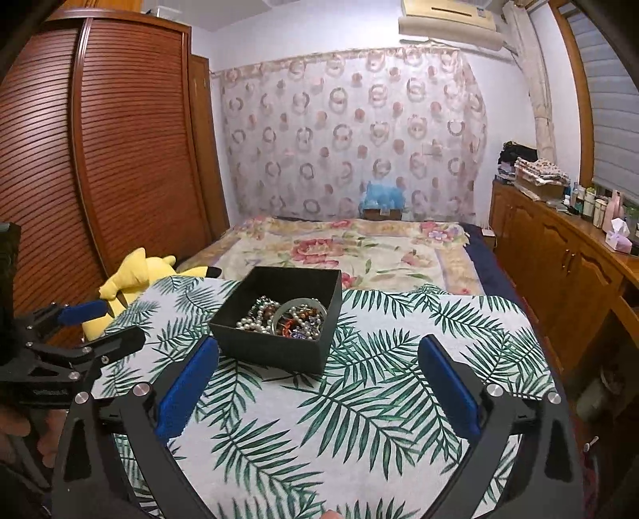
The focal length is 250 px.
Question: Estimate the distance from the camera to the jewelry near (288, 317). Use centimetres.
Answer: about 30.3 cm

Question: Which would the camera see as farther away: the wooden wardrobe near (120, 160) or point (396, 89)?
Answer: point (396, 89)

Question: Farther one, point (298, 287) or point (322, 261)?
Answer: point (322, 261)

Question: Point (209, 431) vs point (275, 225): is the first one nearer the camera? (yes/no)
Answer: yes

